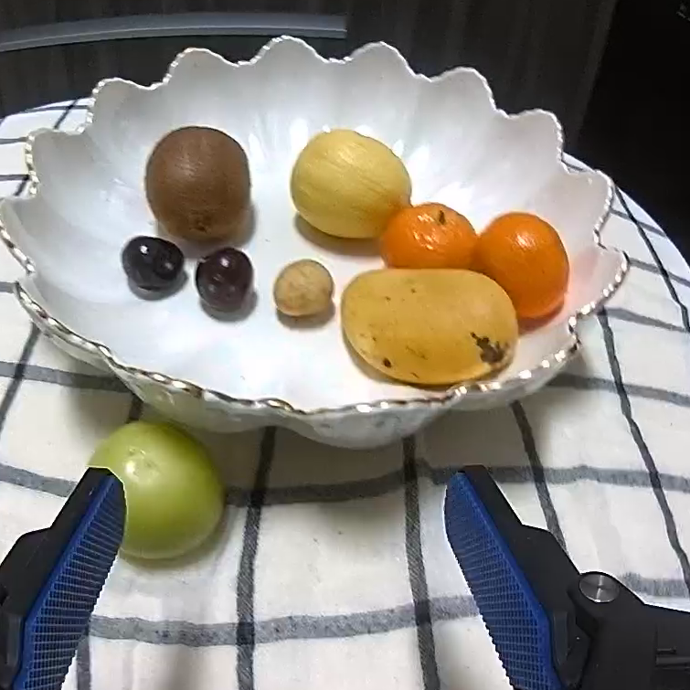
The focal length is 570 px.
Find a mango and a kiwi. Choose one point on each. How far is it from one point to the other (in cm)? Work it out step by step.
Mango: at (419, 324), depth ≈ 20.8 cm
Kiwi: at (196, 180), depth ≈ 26.0 cm
Offset in the image plane ≈ 11.6 cm
Depth offset = 26.0 − 20.8 = 5.2 cm
Total distance = √(offset in the image plane² + depth offset²) = √(11.6² + 5.2²) = 12.7 cm
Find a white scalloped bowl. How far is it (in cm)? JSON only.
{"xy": [252, 370], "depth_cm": 23.8}
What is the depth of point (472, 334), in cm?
19.9
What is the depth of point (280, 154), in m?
0.342
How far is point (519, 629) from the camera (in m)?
0.075
